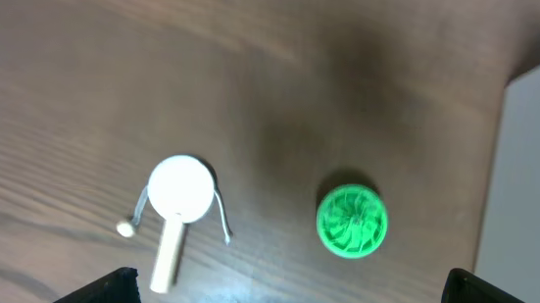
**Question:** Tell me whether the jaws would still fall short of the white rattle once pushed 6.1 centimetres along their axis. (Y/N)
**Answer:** Y.

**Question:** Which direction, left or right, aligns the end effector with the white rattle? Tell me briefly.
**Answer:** left

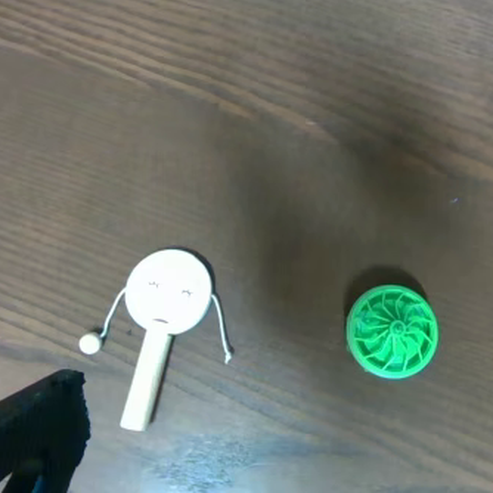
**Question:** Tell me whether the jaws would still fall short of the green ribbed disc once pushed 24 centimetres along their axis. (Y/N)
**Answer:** N.

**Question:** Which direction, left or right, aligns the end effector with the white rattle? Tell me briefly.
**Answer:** left

